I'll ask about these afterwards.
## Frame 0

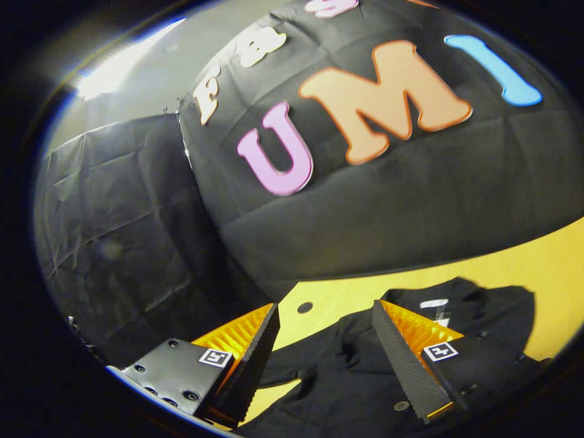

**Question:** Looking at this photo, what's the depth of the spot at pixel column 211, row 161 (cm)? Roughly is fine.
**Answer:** About 84 centimetres

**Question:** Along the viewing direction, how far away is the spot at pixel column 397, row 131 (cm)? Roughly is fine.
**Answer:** About 39 centimetres

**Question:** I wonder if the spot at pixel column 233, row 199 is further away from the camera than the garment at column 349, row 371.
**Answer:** Yes

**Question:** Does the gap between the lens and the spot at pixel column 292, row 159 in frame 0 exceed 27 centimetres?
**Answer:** Yes

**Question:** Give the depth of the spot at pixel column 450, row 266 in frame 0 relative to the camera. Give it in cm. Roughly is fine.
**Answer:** About 36 centimetres

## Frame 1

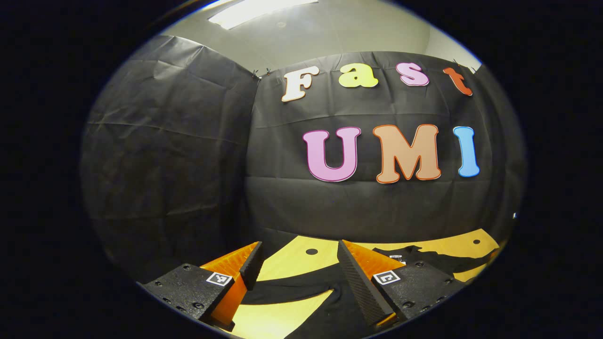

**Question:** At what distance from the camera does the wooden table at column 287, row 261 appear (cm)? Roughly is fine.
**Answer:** About 48 centimetres

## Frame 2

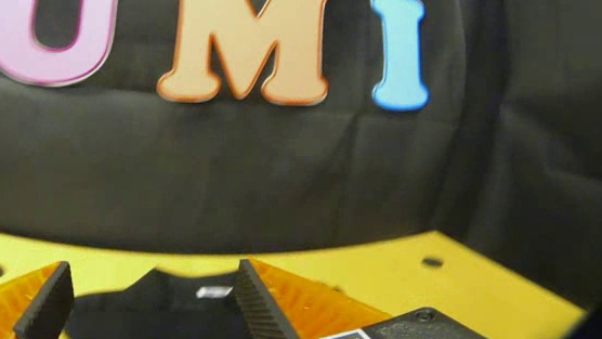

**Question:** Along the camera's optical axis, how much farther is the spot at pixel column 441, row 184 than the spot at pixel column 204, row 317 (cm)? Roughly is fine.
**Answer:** About 43 centimetres

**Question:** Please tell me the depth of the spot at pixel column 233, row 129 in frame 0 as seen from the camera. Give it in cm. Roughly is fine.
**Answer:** About 68 centimetres

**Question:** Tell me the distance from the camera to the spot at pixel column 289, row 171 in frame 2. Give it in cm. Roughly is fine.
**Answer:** About 66 centimetres

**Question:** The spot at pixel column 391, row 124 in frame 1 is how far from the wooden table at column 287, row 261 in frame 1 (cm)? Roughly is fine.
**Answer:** About 80 centimetres

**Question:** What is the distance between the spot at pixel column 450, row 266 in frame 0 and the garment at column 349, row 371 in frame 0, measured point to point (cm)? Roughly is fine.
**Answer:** About 36 centimetres

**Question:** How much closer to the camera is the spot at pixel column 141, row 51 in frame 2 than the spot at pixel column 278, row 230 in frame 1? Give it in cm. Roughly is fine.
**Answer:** 33 centimetres

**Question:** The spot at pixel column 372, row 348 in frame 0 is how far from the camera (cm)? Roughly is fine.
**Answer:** About 28 centimetres

